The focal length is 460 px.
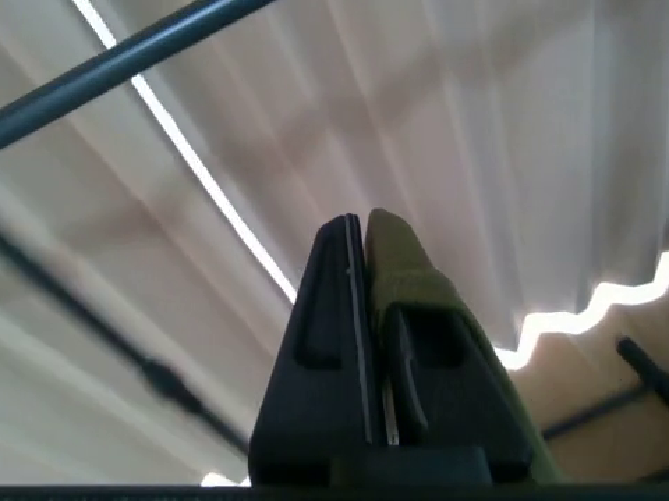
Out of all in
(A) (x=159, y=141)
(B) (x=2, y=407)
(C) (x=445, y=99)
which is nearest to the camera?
(A) (x=159, y=141)

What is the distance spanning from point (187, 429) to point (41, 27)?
2.801ft

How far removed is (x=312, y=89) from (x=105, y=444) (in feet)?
2.93

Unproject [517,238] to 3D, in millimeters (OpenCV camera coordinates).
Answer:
(375, -25, 936)

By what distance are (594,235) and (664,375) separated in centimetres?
36.6

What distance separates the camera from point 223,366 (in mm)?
910

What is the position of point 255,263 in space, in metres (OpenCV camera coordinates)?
(-0.128, 0.020, 0.736)

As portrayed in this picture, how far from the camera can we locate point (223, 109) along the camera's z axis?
1.939ft

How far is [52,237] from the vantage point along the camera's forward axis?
0.61 metres

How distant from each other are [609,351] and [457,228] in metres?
0.61

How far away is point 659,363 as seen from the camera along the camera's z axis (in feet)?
3.50

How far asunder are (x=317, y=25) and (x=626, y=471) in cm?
106.5

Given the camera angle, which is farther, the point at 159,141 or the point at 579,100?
the point at 579,100

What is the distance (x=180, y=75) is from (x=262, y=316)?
1.478 feet

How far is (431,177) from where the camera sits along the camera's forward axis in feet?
2.51

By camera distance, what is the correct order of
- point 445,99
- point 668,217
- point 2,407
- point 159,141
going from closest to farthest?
point 159,141 < point 445,99 < point 2,407 < point 668,217

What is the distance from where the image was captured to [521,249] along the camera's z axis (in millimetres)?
964

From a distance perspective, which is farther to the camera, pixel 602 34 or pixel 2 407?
pixel 2 407

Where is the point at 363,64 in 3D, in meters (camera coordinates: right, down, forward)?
(0.039, -0.256, 0.622)

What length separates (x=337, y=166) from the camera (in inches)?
26.96

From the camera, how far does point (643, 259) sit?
3.604ft

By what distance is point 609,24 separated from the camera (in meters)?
0.68
